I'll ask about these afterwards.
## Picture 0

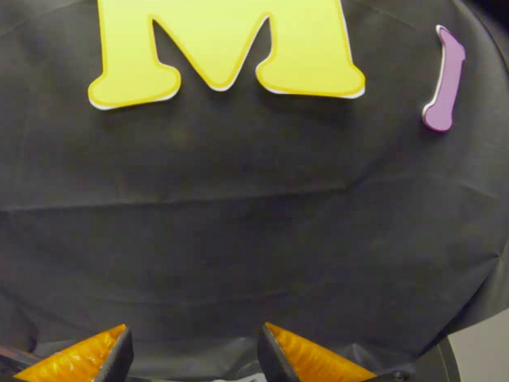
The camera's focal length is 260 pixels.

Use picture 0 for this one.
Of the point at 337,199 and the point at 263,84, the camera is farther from the point at 337,199.
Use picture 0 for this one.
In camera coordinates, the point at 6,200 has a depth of thirty centimetres.
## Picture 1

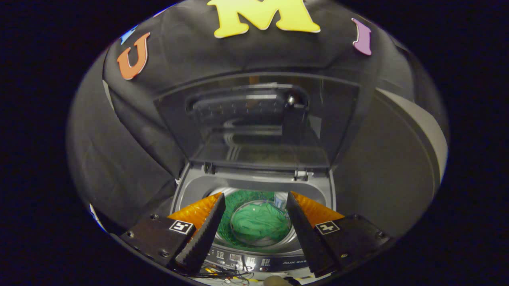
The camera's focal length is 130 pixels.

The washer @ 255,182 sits twenty-seven centimetres from the camera.
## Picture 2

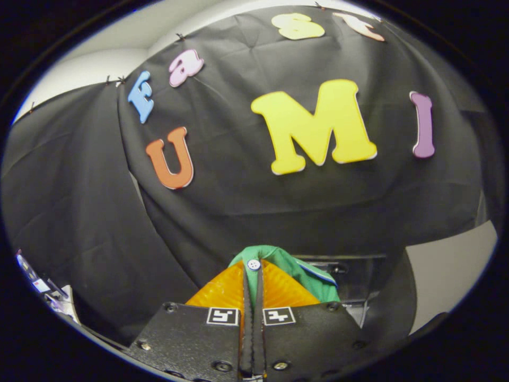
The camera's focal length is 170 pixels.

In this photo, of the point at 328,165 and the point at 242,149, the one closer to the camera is the point at 328,165.
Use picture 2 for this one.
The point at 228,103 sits fifty-four centimetres from the camera.
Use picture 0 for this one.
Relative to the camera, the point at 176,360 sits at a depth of sixty-six centimetres.
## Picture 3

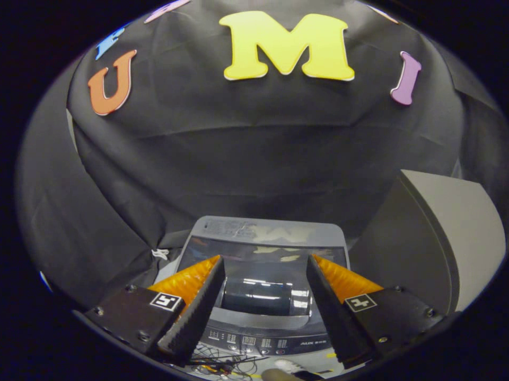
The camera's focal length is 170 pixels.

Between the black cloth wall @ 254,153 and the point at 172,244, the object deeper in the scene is the point at 172,244.
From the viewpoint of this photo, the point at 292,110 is forty-three centimetres away.
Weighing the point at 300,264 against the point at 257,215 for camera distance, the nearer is the point at 300,264.
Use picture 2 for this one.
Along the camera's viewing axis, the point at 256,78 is forty-seven centimetres out.
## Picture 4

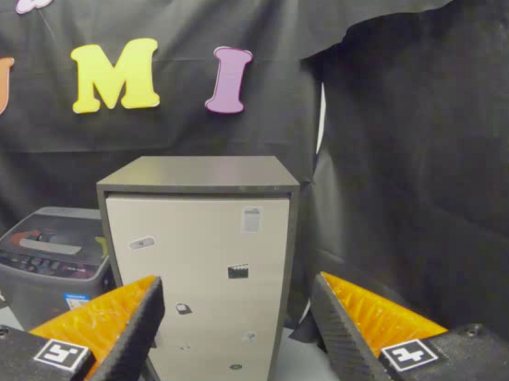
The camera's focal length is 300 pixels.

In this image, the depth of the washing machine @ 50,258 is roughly sixty-three centimetres.
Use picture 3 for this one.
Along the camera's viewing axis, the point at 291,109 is forty-two centimetres out.
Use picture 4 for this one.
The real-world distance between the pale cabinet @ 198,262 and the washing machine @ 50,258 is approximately forty-one centimetres.
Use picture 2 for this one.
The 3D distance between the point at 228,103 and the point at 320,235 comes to sixty-eight centimetres.
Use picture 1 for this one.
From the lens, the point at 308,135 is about twenty-one centimetres away.
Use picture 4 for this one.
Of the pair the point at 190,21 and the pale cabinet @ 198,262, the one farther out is the point at 190,21.
